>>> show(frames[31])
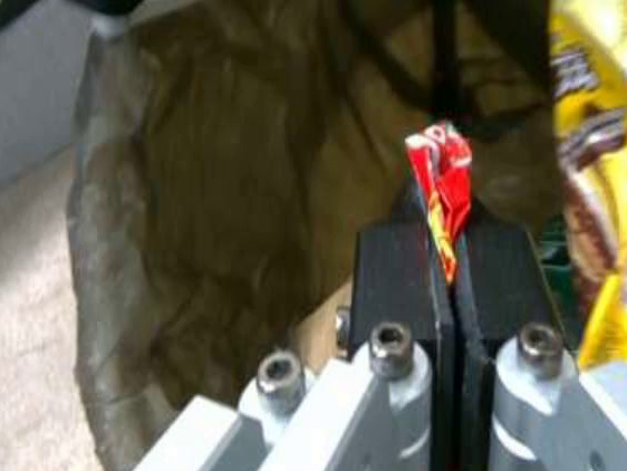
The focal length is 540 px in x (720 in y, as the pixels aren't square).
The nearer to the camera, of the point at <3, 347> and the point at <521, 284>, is the point at <521, 284>.
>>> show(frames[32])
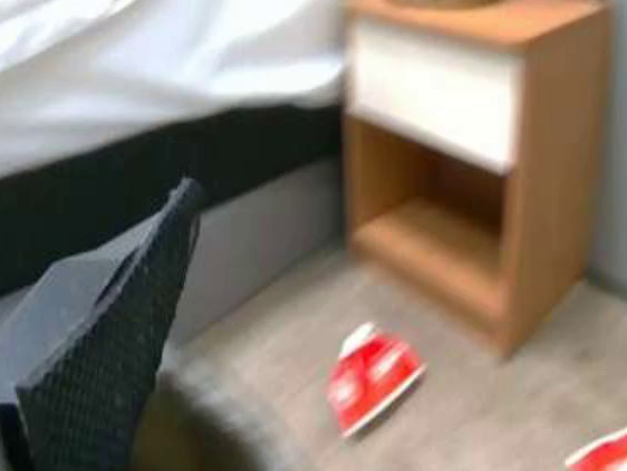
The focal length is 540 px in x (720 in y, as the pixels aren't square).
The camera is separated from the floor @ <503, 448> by eighty-two centimetres.
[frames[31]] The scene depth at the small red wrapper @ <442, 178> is twelve centimetres.
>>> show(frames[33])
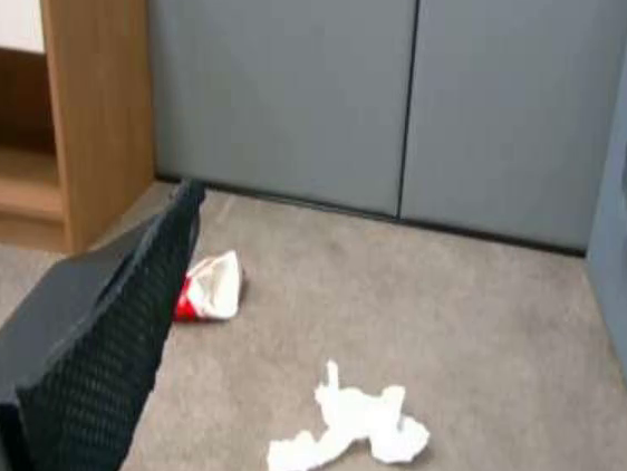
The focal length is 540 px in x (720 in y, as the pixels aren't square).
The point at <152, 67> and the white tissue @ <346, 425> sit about eighty-one centimetres from each other.
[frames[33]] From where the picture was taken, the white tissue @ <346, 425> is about seventy-one centimetres away.
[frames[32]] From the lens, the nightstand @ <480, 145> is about eighty-six centimetres away.
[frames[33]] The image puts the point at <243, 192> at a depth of one hundred twenty-nine centimetres.
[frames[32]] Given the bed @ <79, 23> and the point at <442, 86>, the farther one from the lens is the point at <442, 86>.
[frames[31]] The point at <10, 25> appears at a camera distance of eighty centimetres.
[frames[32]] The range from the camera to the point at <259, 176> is one hundred eight centimetres.
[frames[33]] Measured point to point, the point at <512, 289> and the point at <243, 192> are sixty-three centimetres apart.
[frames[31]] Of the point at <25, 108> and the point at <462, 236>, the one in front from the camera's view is the point at <462, 236>.
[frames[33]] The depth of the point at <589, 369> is eighty-three centimetres.
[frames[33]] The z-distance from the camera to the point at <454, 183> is one hundred sixteen centimetres.
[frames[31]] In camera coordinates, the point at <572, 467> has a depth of eight centimetres.
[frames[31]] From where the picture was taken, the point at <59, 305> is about seventy-eight centimetres away.
